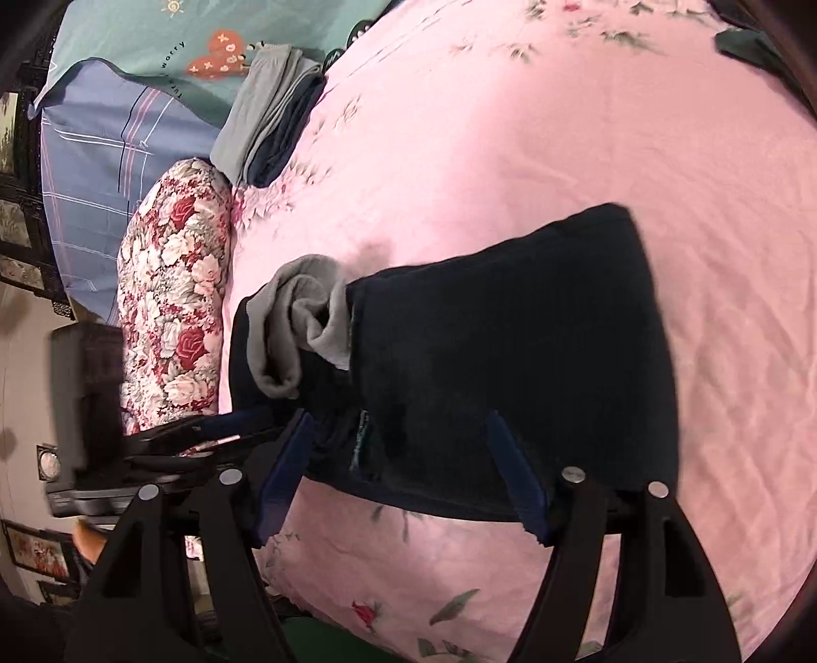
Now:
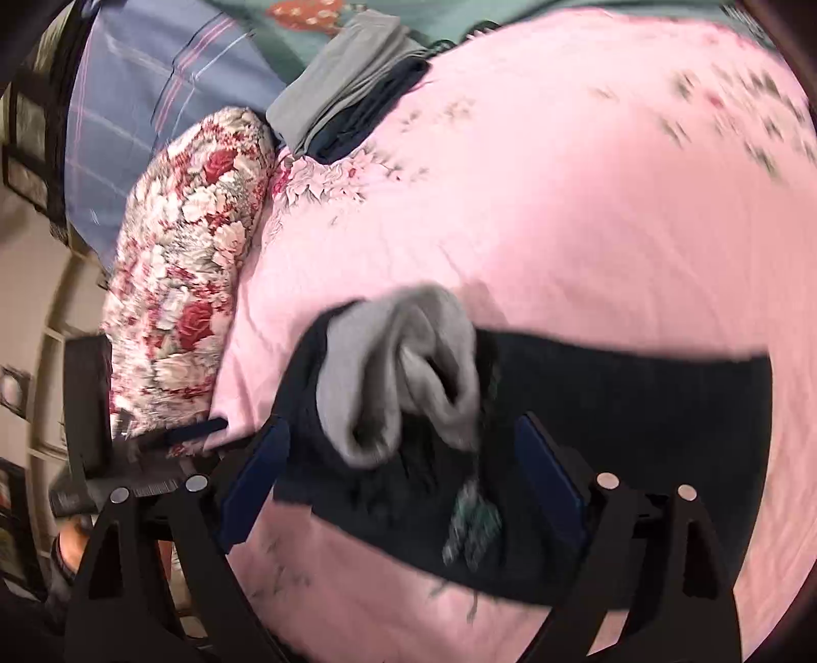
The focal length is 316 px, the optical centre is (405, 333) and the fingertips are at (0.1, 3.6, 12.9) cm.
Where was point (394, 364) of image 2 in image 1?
[289, 320]
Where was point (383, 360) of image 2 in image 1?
[280, 319]
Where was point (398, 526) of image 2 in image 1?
[328, 456]
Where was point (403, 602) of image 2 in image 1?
[356, 532]
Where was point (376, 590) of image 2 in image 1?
[335, 524]
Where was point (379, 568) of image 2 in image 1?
[331, 502]
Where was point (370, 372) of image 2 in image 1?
[269, 329]
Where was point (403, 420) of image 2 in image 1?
[301, 358]
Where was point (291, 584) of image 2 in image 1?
[286, 539]
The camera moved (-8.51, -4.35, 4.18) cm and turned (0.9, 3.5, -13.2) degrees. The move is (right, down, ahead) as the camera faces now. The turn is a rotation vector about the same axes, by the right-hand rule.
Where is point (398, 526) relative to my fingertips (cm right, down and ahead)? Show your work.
In image 1: (328, 456)
Lens distortion: large, but it mostly cancels out here
Without the rotation = (328, 456) rotated by (-0.9, -3.5, 13.2) degrees = (279, 441)
Disparity in x = 279 − 398 = -119 px
Pixels from centre = 279 − 405 = -126 px
Depth = (focal length × move right − pixels from centre × move ahead) ÷ disparity = (316 × (-8.51) − (-126) × 4.18) ÷ (-119) = (-2689.16 − (-526.68)) ÷ (-119) = -2162.48 ÷ (-119) = 18.2 cm
Right of the camera ≈ -0.5 cm
Down from the camera ≈ 12.9 cm
From the fingertips = (right, down, depth) − fingertips = (-0.5, 12.9, 18.2) − (0.1, 3.6, 12.9) = (-0.6, 9.3, 5.3) cm
Is that point where the fingertips would close? no
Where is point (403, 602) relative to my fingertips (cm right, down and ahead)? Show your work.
In image 1: (356, 532)
Lens distortion: too large to triangulate
Depth ≈ 16.5 cm
Right of the camera ≈ -0.1 cm
Down from the camera ≈ 19.4 cm
From the fingertips = (right, down, depth) − fingertips = (-0.1, 19.4, 16.5) − (0.1, 3.6, 12.9) = (-0.2, 15.8, 3.6) cm
Is that point where the fingertips would close? no
